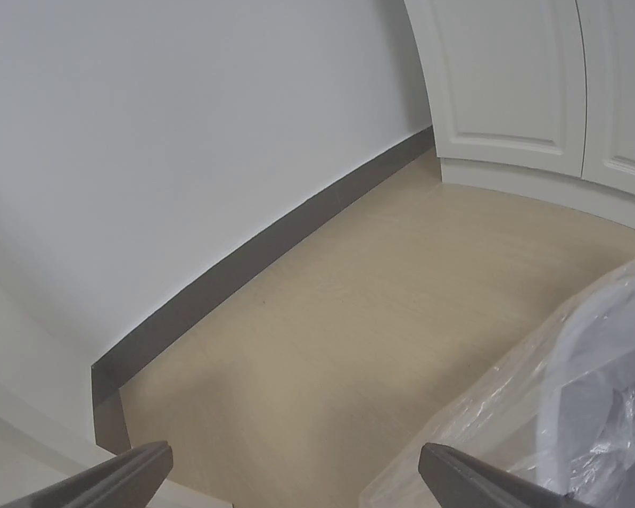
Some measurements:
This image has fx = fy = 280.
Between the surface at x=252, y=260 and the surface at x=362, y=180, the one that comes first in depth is the surface at x=252, y=260.
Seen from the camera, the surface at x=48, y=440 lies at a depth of 10.5 centimeters.
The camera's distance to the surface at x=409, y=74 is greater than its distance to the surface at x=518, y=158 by 33.4 centimeters.
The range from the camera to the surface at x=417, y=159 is 107.6 centimeters.
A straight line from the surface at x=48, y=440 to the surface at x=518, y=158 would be 93.8 centimeters long.
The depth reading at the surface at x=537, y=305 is 39.5 centimeters.
